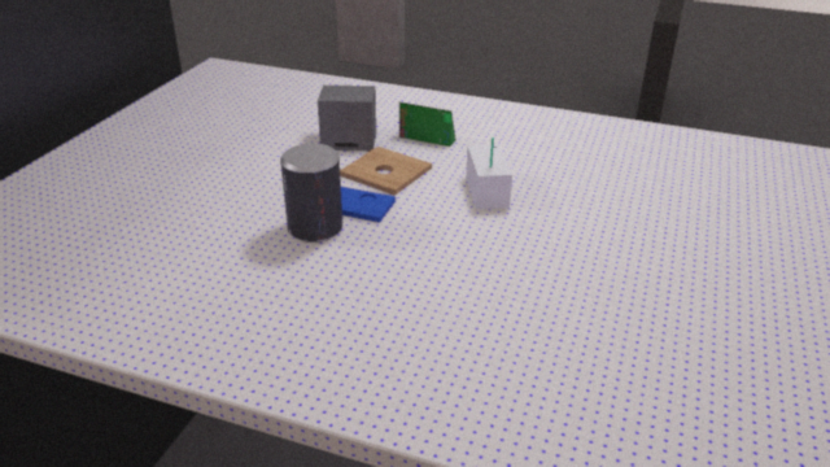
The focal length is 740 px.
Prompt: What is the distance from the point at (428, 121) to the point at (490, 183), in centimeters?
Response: 22.0

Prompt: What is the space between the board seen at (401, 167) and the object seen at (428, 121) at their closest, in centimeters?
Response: 6.0

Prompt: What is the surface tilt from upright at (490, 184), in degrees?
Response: 0

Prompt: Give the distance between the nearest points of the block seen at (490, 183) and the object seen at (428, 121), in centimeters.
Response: 10.0

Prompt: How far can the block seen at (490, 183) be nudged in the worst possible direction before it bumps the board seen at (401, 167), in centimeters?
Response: 5.6

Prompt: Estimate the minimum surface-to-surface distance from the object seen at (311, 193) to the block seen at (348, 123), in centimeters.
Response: 19.1

